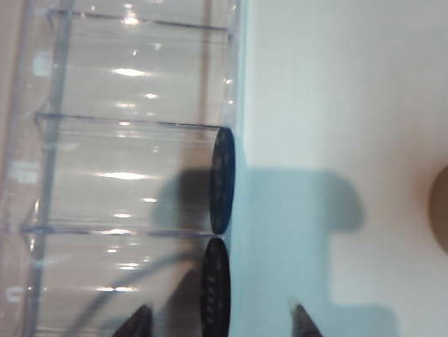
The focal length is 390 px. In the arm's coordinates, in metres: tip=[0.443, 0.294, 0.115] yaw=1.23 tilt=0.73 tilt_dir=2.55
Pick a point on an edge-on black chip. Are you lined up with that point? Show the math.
Edge-on black chip: pixel (214, 292)
Spot straight below the gripper: (212, 283)
Offset right in the image ~ 0.001 m
Offset up in the image ~ -0.003 m
Image right, in the arm's axes = (cos(yaw), sin(yaw)) = (cos(1.23), sin(1.23)) = (0.334, 0.942)
Image up, in the arm's axes = (-sin(yaw), cos(yaw)) = (-0.942, 0.334)
Move = offset right * image right + offset up * image up = 0.001 * (0.334, 0.942) + (-0.003) * (-0.942, 0.334) = (0.003, 0.000) m
Goal = tip + move = (0.443, 0.294) + (0.003, 0.000) = (0.446, 0.294) m
Length of the move = sqrt(0.003**2 + 0.000**2) = 0.003 m
Lined up (within 0.02 m)? 0.003 < 0.02, so yes
